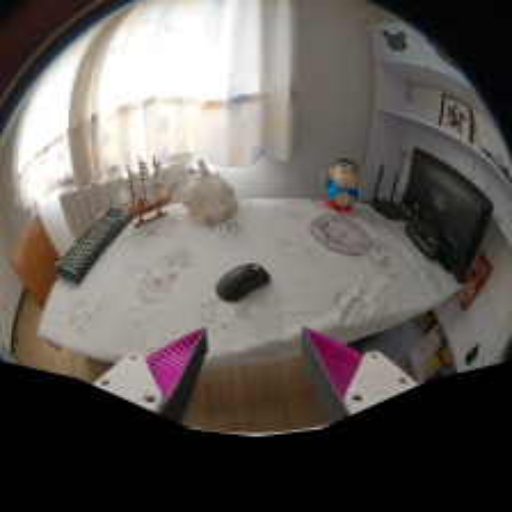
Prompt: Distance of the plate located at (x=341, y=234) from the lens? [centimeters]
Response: 63.2 cm

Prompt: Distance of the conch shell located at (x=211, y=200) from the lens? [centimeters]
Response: 59.2 cm

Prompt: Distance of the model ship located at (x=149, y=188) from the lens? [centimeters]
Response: 56.1 cm

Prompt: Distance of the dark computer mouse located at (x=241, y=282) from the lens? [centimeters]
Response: 42.0 cm

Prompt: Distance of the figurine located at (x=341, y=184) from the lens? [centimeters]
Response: 66.4 cm

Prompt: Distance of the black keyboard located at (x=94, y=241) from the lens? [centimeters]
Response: 46.5 cm

